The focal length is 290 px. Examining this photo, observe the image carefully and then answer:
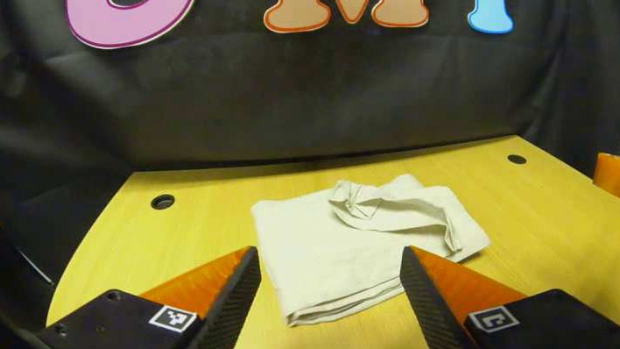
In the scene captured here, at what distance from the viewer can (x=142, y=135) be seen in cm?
47.4

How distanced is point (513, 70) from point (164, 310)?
2.463 feet

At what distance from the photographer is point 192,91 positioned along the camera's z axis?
0.43 meters

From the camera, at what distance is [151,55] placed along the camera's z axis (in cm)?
36.4

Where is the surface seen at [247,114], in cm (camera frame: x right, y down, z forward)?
(-11.3, -11.8, 47.7)

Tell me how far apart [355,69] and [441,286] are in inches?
16.94

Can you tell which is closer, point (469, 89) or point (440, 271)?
point (440, 271)

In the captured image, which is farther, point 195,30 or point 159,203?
point 159,203

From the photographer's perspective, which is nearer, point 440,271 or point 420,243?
point 440,271

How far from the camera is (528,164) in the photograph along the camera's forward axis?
0.51 metres

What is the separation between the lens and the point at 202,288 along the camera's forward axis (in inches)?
4.31

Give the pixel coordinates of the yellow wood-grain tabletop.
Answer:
(563, 240)

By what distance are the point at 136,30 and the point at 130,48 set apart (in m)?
0.04

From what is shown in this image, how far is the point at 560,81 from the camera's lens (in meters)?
0.53

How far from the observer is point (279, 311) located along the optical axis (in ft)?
1.02

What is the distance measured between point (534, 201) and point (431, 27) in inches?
16.87

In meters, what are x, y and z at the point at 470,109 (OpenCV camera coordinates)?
(0.364, -0.157, 0.542)

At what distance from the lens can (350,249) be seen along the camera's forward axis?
1.151 feet

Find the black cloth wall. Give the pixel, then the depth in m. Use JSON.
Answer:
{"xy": [264, 91], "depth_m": 0.451}
